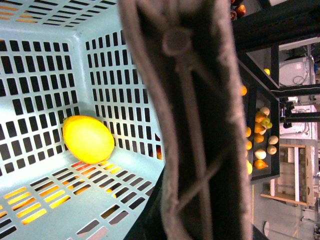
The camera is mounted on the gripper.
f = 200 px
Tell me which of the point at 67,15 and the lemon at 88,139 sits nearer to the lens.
the point at 67,15
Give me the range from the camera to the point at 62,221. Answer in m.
0.218 metres
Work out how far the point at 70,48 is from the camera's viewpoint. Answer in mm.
303 millimetres
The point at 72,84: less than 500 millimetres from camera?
yes
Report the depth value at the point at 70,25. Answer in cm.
26.8 centimetres
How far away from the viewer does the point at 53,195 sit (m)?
0.253 metres
